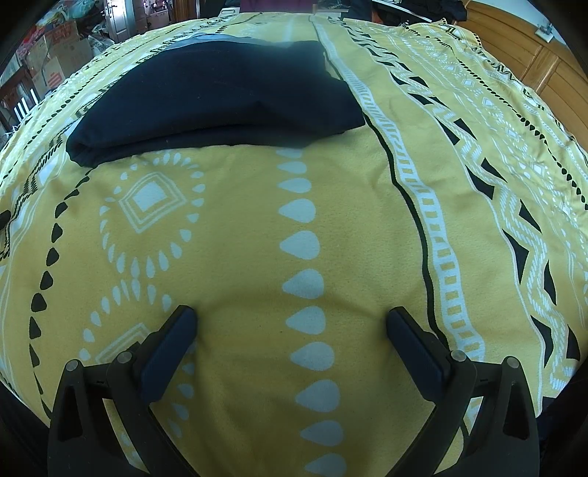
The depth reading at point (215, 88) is one hundred twenty-three millimetres.
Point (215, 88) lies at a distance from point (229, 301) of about one hundred thirty-nine millimetres.
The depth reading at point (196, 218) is one hundred thirteen millimetres.
